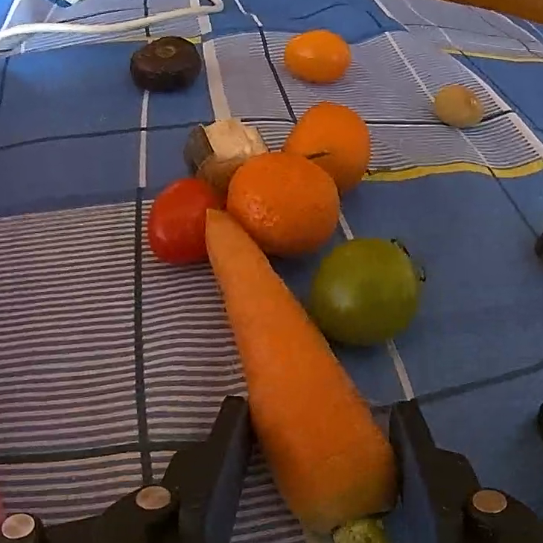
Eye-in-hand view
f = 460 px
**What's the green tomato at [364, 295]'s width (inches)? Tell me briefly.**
Probably around 1.2 inches.

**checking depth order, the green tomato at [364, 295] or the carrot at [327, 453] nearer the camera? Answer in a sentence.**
The carrot sits closer.

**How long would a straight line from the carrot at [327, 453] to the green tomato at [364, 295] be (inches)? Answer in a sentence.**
The distance is about 1.8 inches.

